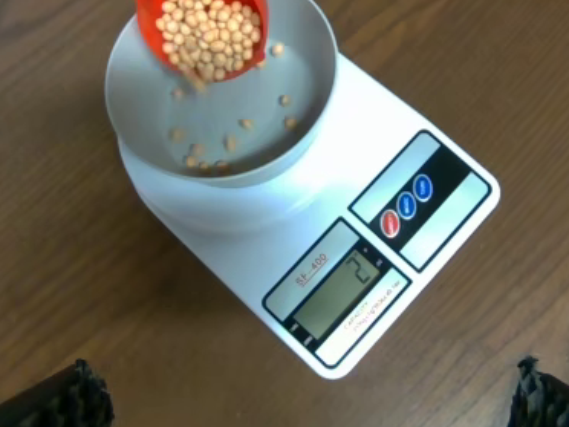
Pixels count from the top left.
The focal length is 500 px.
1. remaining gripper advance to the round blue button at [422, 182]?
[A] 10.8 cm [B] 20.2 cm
[B] 20.2 cm
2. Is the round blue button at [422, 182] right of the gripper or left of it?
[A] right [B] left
[A] right
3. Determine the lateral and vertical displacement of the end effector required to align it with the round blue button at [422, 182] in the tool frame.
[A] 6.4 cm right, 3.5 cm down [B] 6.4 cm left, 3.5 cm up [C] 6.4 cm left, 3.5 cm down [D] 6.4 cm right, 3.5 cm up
[A] 6.4 cm right, 3.5 cm down
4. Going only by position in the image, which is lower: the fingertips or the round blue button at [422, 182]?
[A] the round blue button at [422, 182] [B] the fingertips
[B] the fingertips
